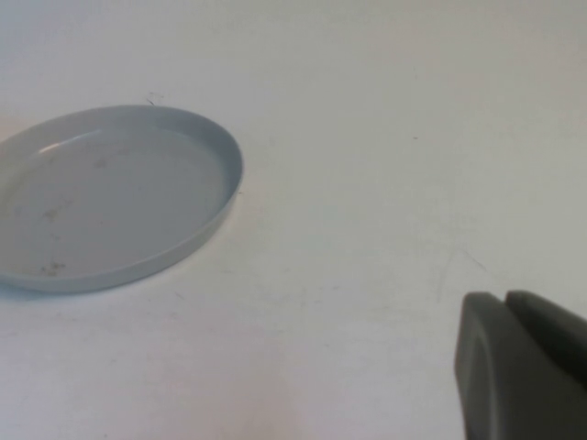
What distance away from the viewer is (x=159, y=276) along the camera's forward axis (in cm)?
32.0

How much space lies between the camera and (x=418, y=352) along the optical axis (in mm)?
278

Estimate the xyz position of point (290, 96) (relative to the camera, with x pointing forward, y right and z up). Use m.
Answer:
(0.477, 0.004, 0.112)

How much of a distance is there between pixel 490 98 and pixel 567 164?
0.341 ft

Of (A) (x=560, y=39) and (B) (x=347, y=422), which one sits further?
(A) (x=560, y=39)

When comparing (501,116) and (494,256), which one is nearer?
(494,256)

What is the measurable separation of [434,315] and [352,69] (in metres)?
0.296

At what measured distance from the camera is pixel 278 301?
0.305 meters

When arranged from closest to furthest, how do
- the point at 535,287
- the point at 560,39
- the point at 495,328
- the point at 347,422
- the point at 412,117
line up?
the point at 495,328, the point at 347,422, the point at 535,287, the point at 412,117, the point at 560,39

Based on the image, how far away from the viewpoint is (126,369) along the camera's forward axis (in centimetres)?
27.3

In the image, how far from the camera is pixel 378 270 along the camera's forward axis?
12.60 inches

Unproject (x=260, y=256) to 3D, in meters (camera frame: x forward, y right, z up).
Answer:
(0.331, -0.015, -0.018)

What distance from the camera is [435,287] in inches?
12.20

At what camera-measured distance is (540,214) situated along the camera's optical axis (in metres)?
0.354

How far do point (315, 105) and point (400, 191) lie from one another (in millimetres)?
130

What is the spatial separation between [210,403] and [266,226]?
0.413ft

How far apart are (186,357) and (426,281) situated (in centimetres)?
13.9

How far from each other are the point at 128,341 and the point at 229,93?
0.266 meters

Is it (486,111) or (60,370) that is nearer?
(60,370)

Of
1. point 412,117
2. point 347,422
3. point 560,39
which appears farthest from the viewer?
point 560,39

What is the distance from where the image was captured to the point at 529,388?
78mm

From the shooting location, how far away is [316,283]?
31.4cm

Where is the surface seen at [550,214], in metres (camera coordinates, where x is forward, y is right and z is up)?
(0.354, 0.168, 0.007)
